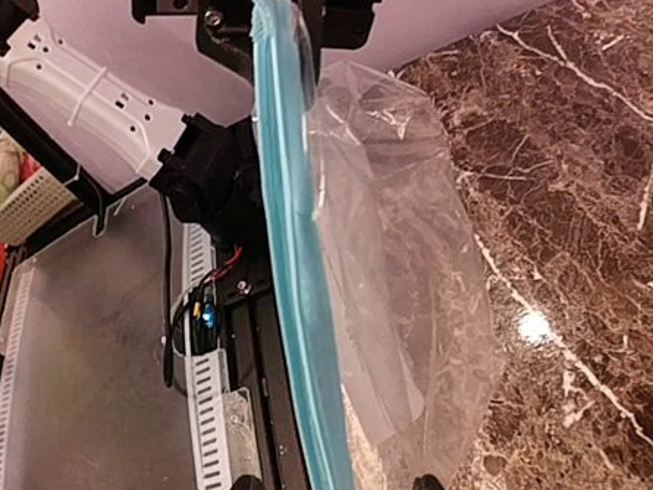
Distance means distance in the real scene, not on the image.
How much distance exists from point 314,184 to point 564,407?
304 millimetres

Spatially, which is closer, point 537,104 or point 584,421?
point 584,421

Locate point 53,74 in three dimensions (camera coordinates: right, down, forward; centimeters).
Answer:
(-24.6, -15.3, 39.0)

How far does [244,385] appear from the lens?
457mm

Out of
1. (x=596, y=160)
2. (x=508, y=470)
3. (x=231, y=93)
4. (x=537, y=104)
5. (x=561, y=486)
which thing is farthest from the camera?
(x=231, y=93)

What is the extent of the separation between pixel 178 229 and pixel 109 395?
0.745 ft

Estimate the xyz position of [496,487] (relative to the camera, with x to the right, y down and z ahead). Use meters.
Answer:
(0.121, 0.173, 0.316)

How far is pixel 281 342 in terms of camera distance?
0.471 m

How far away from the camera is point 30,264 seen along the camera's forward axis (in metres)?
0.774

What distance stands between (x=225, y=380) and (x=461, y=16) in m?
0.541

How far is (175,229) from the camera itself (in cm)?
63.4

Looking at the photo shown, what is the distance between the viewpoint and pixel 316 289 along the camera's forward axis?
12.0 centimetres

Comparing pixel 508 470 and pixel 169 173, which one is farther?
pixel 169 173

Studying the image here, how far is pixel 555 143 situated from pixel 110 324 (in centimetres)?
55.3

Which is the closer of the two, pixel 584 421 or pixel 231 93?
pixel 584 421

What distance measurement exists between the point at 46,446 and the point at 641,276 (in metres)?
0.662

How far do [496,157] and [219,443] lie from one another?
1.264 ft

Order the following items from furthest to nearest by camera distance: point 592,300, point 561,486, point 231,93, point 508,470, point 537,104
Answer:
point 231,93
point 537,104
point 592,300
point 508,470
point 561,486

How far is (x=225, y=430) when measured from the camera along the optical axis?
434 mm

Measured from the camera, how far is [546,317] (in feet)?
1.219

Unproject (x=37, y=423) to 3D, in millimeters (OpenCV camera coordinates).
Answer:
(-374, 230, 550)

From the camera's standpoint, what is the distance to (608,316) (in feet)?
1.142

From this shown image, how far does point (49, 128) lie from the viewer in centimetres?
64.5
